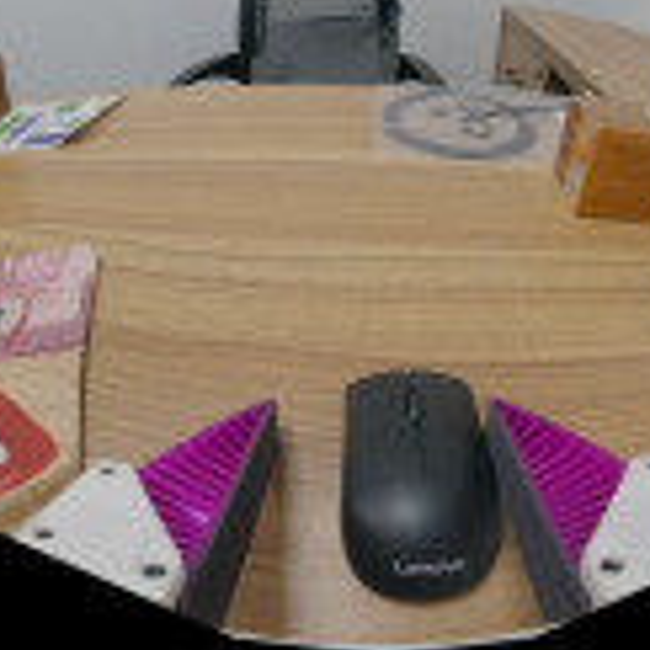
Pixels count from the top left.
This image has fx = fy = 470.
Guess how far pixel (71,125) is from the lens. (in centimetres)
about 45.6 cm
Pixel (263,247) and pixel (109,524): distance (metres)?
about 0.231 m
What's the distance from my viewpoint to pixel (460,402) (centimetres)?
about 17.8 cm
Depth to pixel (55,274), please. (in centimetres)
about 28.0 cm
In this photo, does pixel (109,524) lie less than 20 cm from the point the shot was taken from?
yes
